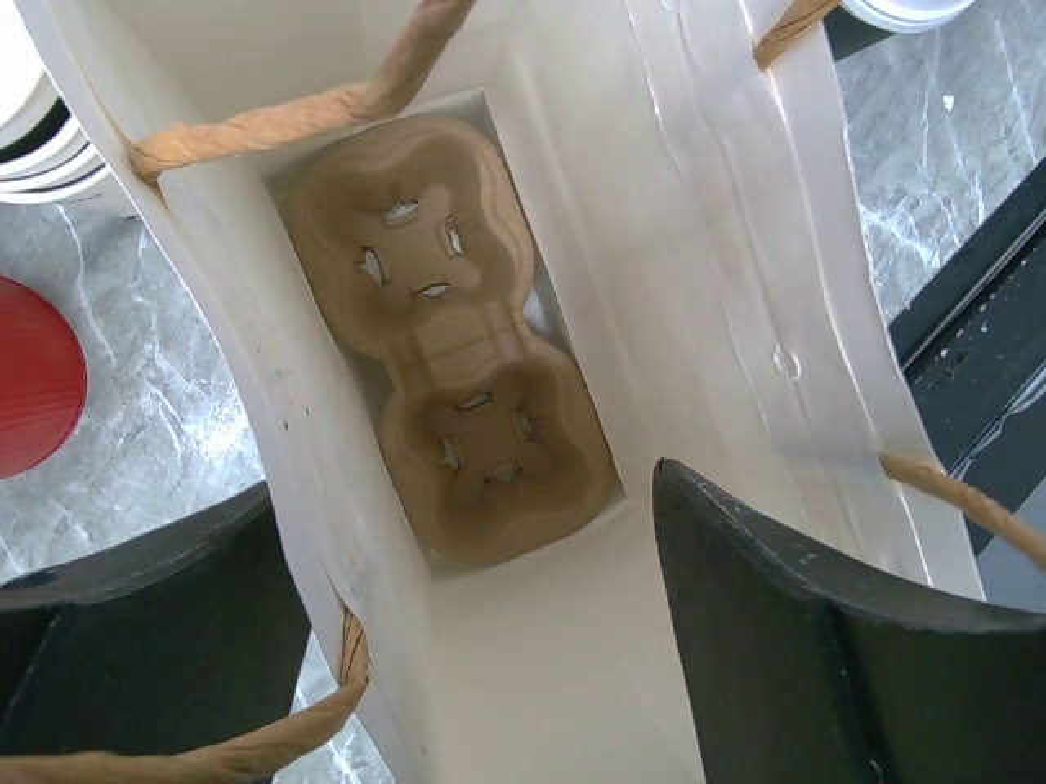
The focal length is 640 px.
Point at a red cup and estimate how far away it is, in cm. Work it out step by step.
Position in the image: (41, 355)
Edges: (43, 299), (43, 459)
Size in the image = 459 - 299 = 160 px
Actual size ≈ 8.0 cm
Distance = focal length * actual size / size in the image = 640 * 8.0 / 160 = 32.0 cm
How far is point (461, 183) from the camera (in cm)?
31.8
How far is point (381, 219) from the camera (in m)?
0.325
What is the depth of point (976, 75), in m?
0.393
